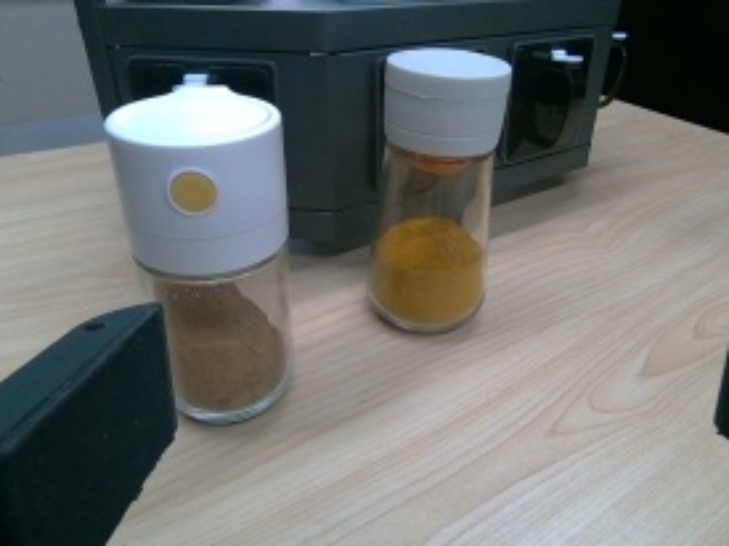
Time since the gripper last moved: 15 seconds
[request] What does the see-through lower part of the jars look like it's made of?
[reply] It looks like clear glass, though it could be clear plastic.
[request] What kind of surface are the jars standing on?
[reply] They are standing on a light surface with a wood-grain pattern.
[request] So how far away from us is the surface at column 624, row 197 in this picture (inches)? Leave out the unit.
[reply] 22.0
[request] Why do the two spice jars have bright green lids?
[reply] They don't; the lids are white.
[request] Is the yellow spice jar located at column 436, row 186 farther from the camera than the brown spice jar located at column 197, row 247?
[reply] yes
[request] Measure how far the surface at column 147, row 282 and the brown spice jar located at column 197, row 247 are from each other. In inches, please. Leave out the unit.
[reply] 1.4
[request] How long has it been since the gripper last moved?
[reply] It has been 15 seconds since the gripper last moved.
